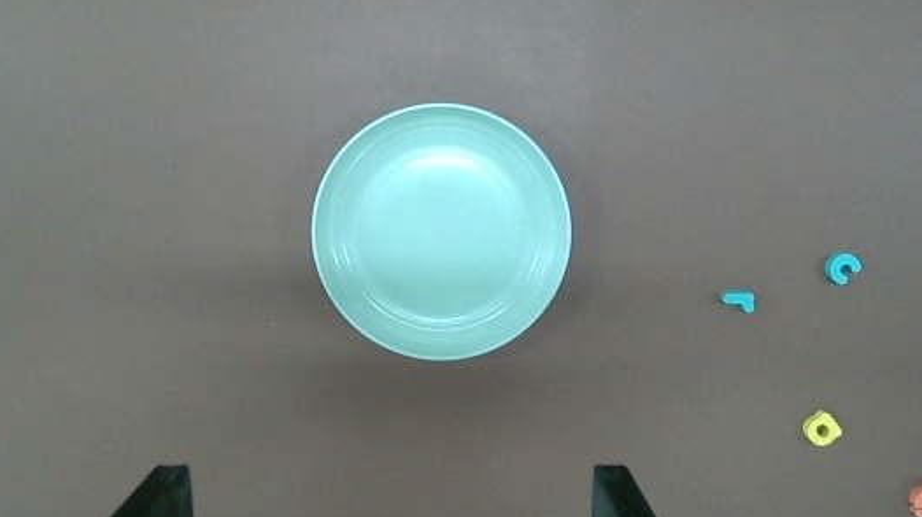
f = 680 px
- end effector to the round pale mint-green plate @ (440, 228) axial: 0.378m
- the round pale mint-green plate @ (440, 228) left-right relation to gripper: right
